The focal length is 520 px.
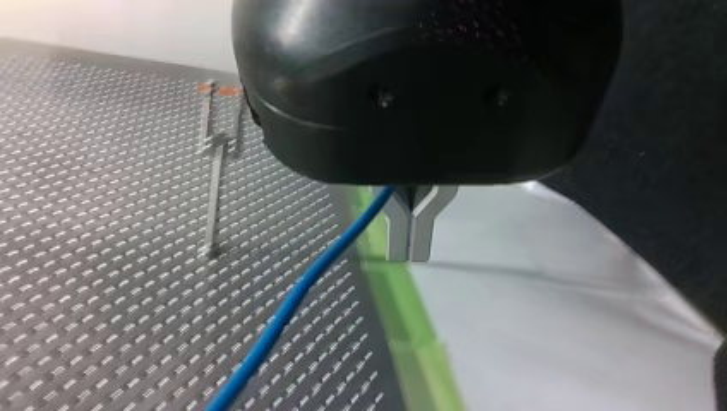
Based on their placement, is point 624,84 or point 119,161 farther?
point 624,84

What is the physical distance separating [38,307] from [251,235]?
194mm

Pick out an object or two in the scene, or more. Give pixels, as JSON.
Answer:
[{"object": "blue cable", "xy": [292, 300]}]

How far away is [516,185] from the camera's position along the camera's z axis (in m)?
0.83

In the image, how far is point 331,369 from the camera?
422 millimetres

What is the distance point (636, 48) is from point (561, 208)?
245mm

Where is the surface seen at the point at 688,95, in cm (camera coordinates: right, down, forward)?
(41.8, -16.7, 68.5)

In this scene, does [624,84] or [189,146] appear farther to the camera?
[624,84]

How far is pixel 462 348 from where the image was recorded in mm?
479

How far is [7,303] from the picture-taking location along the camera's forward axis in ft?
1.29

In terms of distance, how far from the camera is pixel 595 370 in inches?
20.01

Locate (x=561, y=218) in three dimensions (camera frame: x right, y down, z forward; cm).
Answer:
(28.3, -0.5, 76.9)

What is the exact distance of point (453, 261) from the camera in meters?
0.59

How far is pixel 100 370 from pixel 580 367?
418 millimetres

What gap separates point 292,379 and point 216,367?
0.06 meters

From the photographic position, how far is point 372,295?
504 millimetres

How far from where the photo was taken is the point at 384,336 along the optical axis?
465 mm

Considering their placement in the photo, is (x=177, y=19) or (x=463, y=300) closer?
(x=463, y=300)
